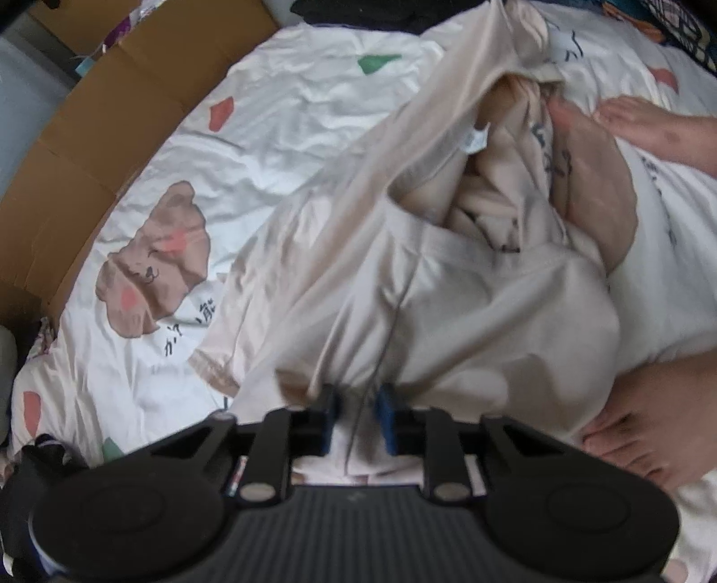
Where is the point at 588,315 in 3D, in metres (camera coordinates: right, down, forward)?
(0.124, 0.001, 0.144)

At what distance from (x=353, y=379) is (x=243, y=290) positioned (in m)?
0.14

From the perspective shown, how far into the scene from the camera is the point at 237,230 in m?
0.30

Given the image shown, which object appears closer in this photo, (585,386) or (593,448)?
(585,386)

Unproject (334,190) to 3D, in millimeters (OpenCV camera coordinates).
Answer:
(-16, -92, 236)

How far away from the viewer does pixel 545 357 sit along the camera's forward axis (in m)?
0.15

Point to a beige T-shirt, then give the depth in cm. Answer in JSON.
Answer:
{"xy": [448, 287], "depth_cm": 15.1}

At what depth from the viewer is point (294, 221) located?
246mm

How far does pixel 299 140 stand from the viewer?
1.050 feet

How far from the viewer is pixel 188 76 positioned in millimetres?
411

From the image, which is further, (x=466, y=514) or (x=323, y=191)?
(x=323, y=191)

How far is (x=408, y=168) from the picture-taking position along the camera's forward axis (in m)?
0.18

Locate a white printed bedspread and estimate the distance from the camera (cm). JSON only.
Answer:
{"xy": [278, 134], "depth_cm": 33.5}

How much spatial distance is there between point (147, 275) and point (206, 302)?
0.12 m

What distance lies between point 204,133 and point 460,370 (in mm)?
470

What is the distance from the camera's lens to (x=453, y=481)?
0.206 ft

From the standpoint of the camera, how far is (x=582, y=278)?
0.481 feet

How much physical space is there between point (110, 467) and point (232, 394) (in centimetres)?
19.9

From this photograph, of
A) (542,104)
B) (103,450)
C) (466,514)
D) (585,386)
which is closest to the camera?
(466,514)
